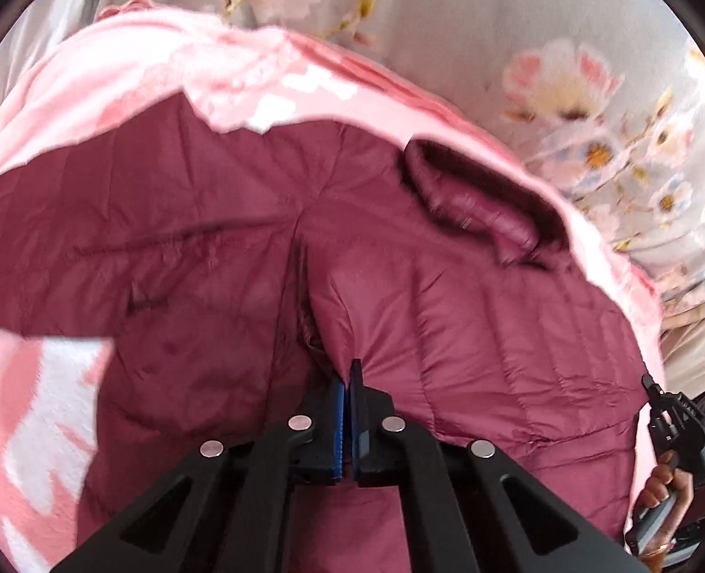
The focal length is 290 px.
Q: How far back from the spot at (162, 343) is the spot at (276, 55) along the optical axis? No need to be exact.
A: ~0.19 m
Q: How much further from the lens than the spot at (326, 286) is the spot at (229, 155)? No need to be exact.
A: ~0.04 m
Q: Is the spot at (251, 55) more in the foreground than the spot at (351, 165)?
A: no
